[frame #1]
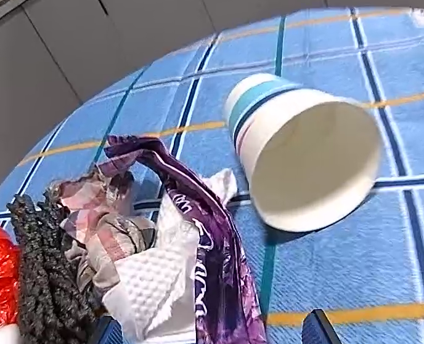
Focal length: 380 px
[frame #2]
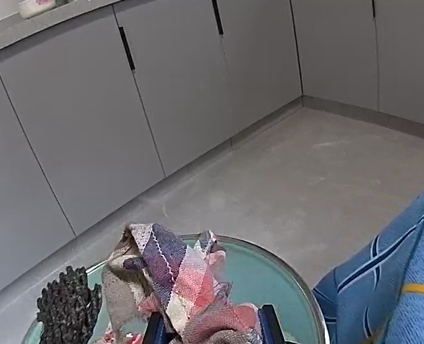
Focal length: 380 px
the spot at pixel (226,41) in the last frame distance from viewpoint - 141 centimeters
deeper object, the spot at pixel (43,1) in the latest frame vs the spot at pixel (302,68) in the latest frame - the spot at pixel (302,68) in the latest frame
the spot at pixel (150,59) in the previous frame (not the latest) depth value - 157 centimeters
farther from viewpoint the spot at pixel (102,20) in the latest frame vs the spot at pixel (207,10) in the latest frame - the spot at pixel (207,10) in the latest frame
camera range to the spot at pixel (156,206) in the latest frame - 141 centimeters
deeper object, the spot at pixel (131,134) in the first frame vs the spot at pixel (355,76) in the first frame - the spot at pixel (131,134) in the first frame
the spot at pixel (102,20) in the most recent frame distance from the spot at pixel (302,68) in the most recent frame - 102 centimeters
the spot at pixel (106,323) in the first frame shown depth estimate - 11 centimeters
